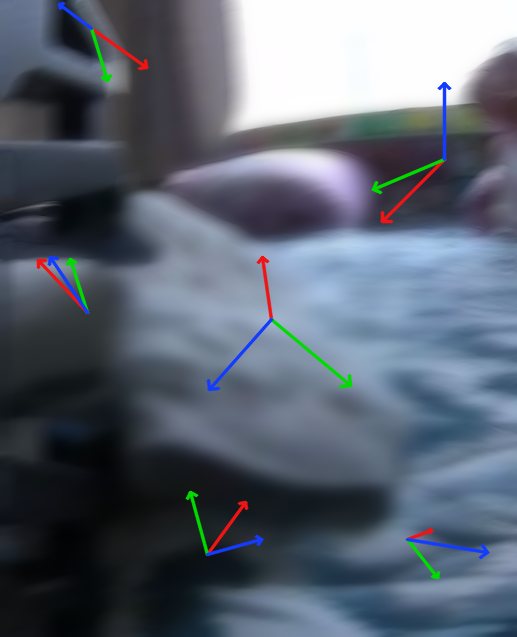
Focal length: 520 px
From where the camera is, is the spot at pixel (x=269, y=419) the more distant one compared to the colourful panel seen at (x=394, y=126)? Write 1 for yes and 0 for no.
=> 0
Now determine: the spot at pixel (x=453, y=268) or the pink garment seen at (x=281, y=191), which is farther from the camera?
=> pink garment seen at (x=281, y=191)
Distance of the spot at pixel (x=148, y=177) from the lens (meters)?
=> 2.15
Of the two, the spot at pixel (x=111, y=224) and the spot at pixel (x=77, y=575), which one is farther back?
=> spot at pixel (x=111, y=224)
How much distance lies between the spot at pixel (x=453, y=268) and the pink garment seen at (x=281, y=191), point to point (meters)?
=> 0.91
